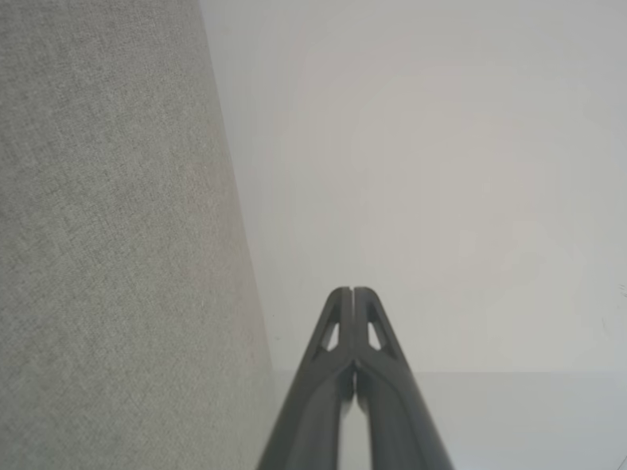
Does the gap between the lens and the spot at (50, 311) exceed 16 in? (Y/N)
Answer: N
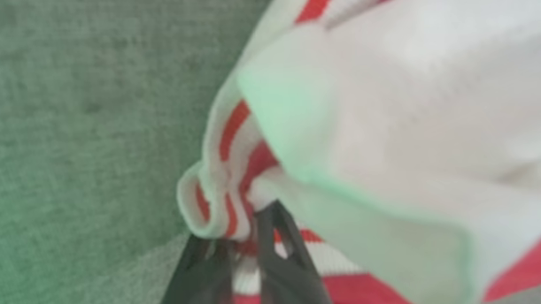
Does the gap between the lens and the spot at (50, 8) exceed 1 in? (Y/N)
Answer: Y
